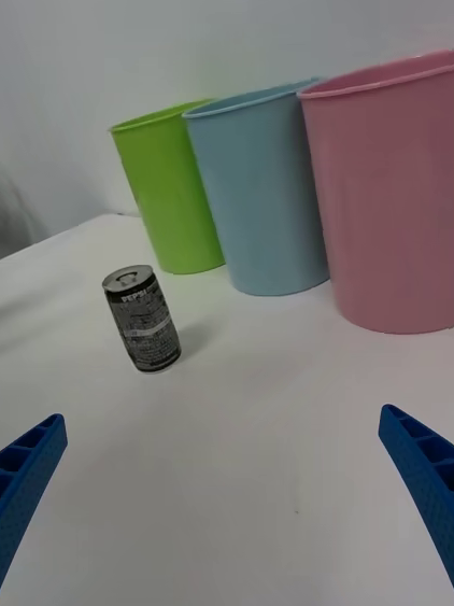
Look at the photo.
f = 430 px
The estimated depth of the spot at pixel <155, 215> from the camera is 23.9 inches.
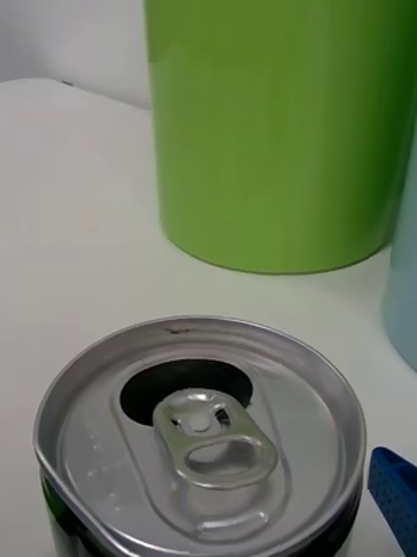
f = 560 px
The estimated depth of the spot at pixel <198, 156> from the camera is 11.6 inches.
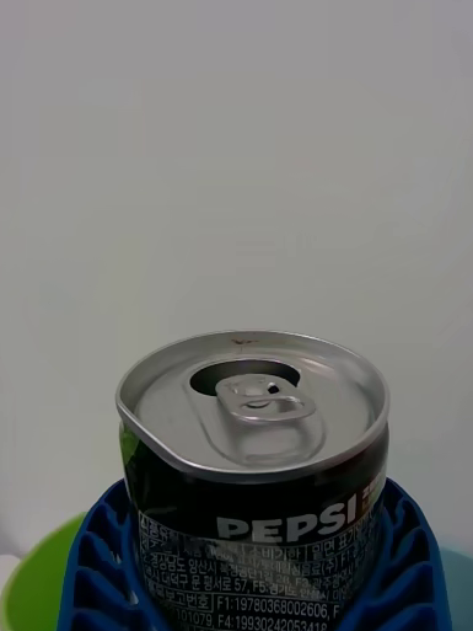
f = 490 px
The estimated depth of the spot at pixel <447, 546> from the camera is 10.6 inches.
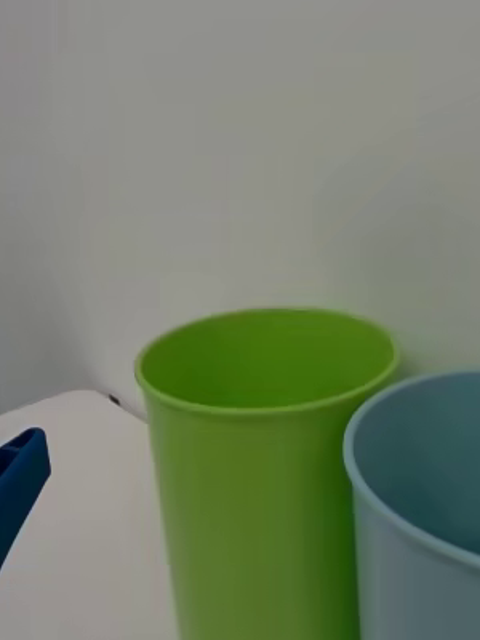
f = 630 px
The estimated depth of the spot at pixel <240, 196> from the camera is 21.1 inches.
